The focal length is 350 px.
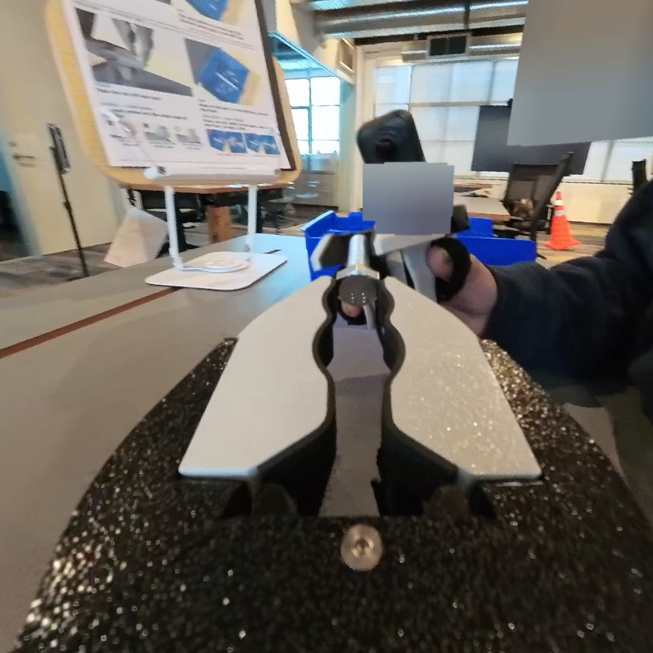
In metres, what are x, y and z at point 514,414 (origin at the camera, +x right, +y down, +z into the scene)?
(0.041, 0.019, 0.072)

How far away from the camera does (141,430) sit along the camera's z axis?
0.247 ft

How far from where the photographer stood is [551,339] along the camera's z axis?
295mm

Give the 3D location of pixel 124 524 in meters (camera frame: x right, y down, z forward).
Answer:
(-0.032, 0.031, 0.061)

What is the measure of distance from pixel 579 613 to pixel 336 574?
31 mm

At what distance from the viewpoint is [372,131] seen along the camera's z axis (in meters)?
0.247

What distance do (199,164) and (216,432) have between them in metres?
0.566

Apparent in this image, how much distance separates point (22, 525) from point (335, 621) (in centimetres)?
22.9

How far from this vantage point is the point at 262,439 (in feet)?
0.235

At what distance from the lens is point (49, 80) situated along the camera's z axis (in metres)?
3.301

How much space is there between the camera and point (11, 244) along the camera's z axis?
3633mm

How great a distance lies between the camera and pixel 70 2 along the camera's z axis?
435 mm

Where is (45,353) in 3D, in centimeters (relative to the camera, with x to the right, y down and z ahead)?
(-26.8, 2.4, 36.7)

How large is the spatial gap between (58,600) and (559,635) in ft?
0.215

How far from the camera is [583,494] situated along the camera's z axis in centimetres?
5.8

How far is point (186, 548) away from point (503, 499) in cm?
5.0

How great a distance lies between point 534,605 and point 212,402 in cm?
6.5

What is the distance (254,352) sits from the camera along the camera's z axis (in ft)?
0.305
